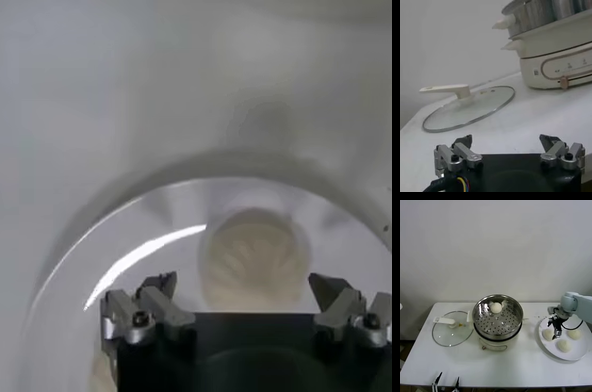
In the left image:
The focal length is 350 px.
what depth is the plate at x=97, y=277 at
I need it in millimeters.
269 mm
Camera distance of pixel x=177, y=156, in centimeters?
28.2 cm
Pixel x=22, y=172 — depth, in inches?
11.4 in
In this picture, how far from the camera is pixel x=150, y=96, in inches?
11.2 in
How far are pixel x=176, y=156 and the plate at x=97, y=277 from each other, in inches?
4.3 in
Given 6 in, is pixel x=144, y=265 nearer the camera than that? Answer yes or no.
No
